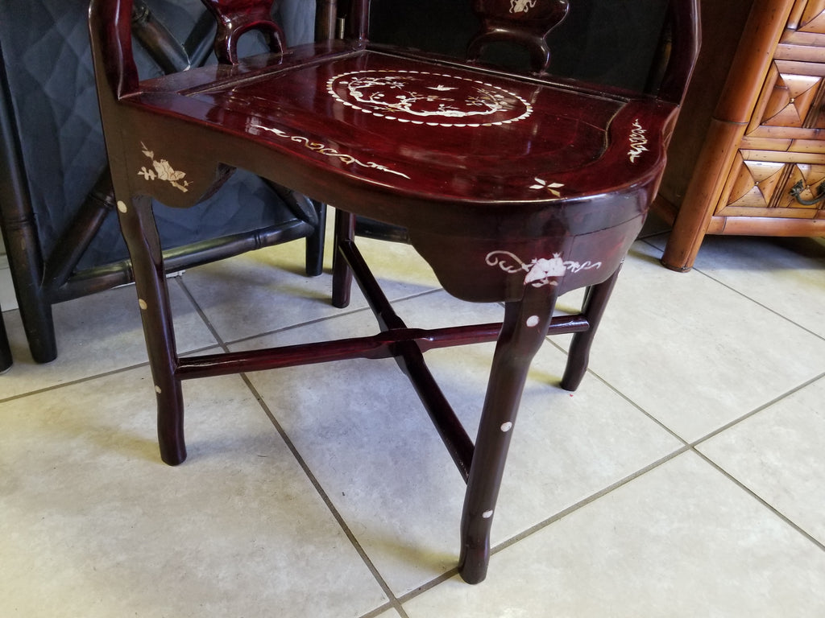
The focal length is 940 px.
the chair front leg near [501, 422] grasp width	3.5 cm
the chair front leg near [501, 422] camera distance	98.5 cm
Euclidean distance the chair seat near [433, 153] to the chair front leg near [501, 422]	28.9 cm
